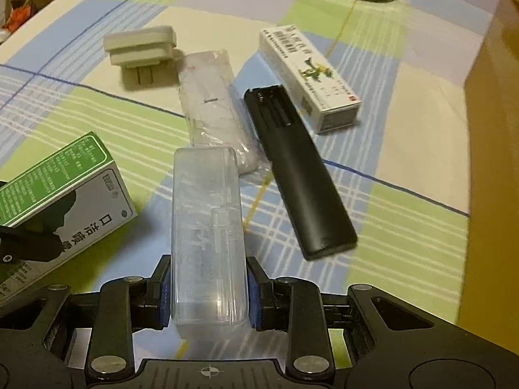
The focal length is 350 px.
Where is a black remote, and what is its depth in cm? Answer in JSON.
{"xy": [319, 217], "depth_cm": 21.6}
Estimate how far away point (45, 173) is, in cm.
17.4
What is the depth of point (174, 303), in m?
0.115
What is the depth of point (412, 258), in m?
0.203
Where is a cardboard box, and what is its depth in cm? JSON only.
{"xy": [72, 194], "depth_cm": 17.2}
